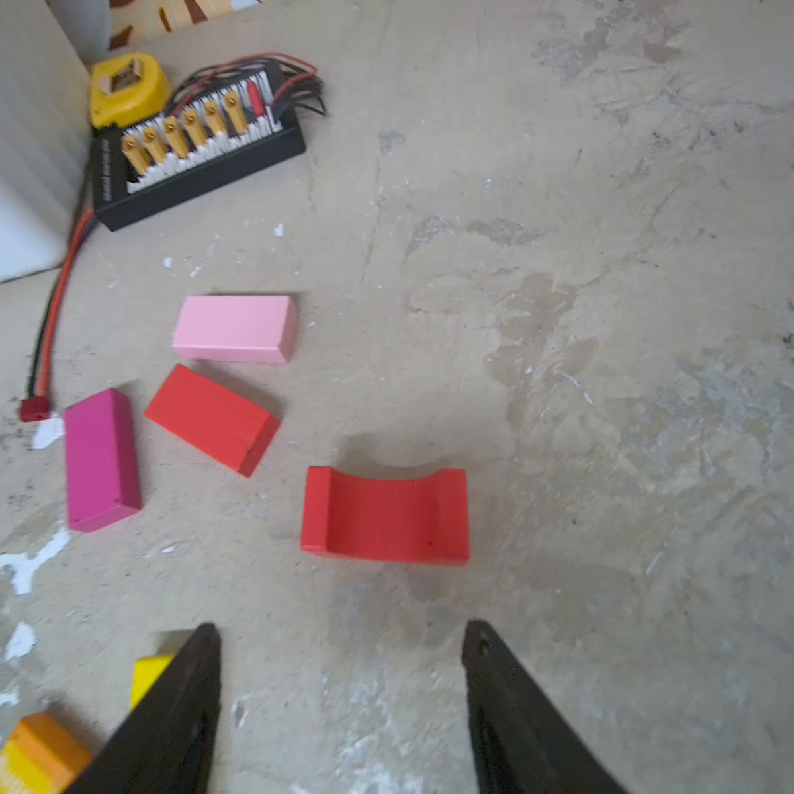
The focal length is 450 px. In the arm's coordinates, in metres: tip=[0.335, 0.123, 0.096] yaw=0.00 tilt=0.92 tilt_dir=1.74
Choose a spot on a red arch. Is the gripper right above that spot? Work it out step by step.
Red arch: at (385, 515)
Spot straight below the gripper: (385, 633)
Gap right in the image ≈ 0.005 m
Gap up in the image ≈ 0.038 m
Image right, in the arm's axes = (cos(yaw), sin(yaw)) = (cos(0.00), sin(0.00)) = (1.000, 0.000)
Image up, in the arm's axes = (-sin(yaw), cos(yaw)) = (0.000, 1.000)
Move = gap right * image right + gap up * image up = 0.005 * (1.000, 0.000) + 0.038 * (0.000, 1.000) = (0.005, 0.038) m
Target = tip + move = (0.335, 0.123) + (0.005, 0.038) = (0.340, 0.161) m
Length of the move = sqrt(0.005^2 + 0.038^2) = 0.038 m
Lined up (within 0.02 m)? 0.038 >= 0.02, so no
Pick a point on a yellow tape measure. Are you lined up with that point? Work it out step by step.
Yellow tape measure: at (127, 87)
Spot straight below the gripper: (385, 633)
Gap right in the image ≈ -0.161 m
Gap up in the image ≈ 0.324 m
Image right, in the arm's axes = (cos(yaw), sin(yaw)) = (cos(0.00), sin(0.00)) = (1.000, 0.000)
Image up, in the arm's axes = (-sin(yaw), cos(yaw)) = (0.000, 1.000)
Move = gap right * image right + gap up * image up = -0.161 * (1.000, 0.000) + 0.324 * (0.000, 1.000) = (-0.161, 0.324) m
Target = tip + move = (0.335, 0.123) + (-0.161, 0.324) = (0.174, 0.447) m
Length of the move = sqrt((-0.161)^2 + 0.324^2) = 0.362 m
Lined up (within 0.02 m)? 0.362 >= 0.02, so no
